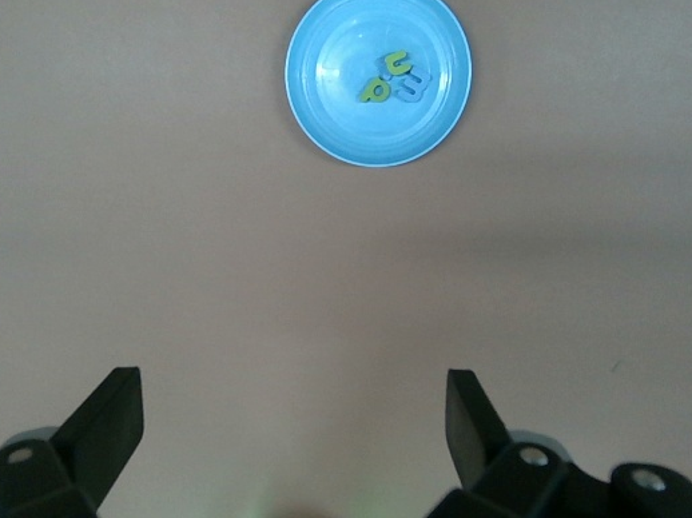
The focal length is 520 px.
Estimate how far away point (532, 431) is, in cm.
65.5
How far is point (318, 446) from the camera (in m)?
0.673
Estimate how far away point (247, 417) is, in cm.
67.0
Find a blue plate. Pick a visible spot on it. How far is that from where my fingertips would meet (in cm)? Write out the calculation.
Where the fingertips would meet: pixel (293, 399), depth ≈ 16.4 cm
Blue plate: pixel (380, 51), depth ≈ 56.8 cm
Ahead = object depth − fingertip depth = 56.8 − 16.4 = 40.4 cm
Right of the fingertips ≈ 6.9 cm
Down from the fingertips ≈ -22.9 cm
Distance = √(ahead² + right² + down²) = √(40.4² + 6.9² + (-22.9)²) = 46.9 cm
